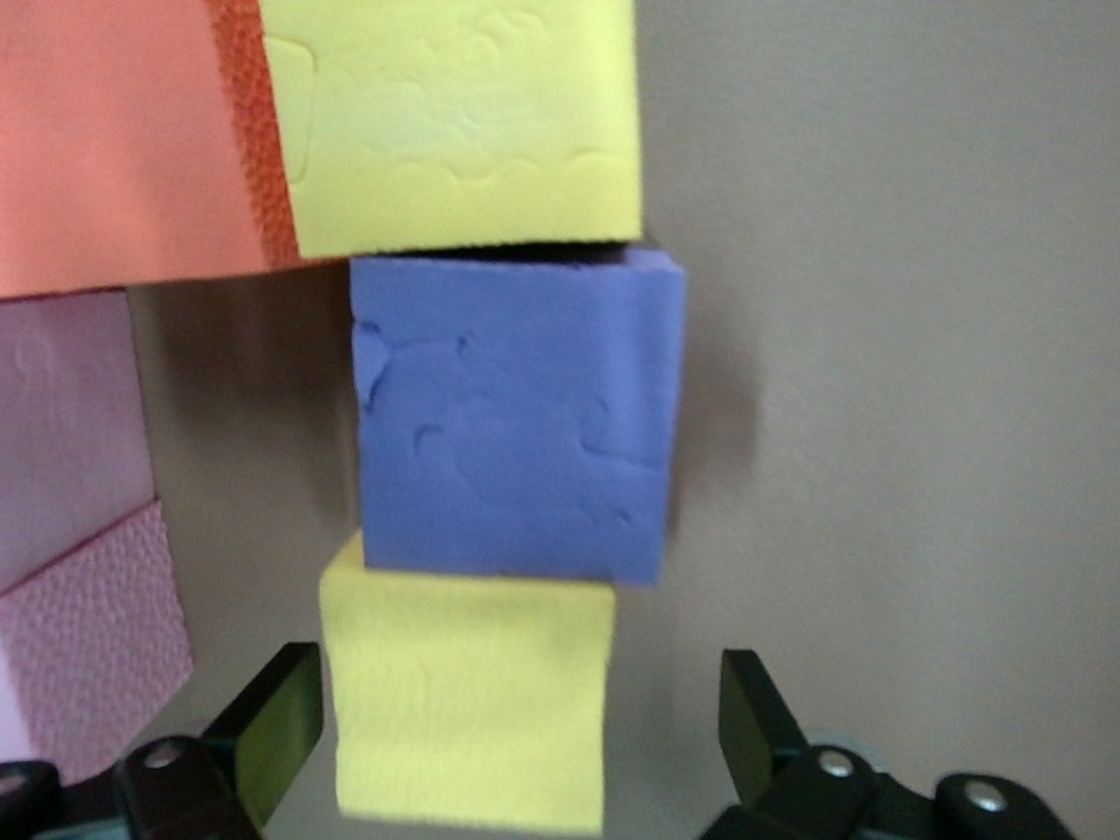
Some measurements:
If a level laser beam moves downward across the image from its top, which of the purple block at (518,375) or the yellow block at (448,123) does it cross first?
The yellow block.
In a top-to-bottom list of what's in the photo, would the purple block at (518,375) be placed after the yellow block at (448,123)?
Yes.
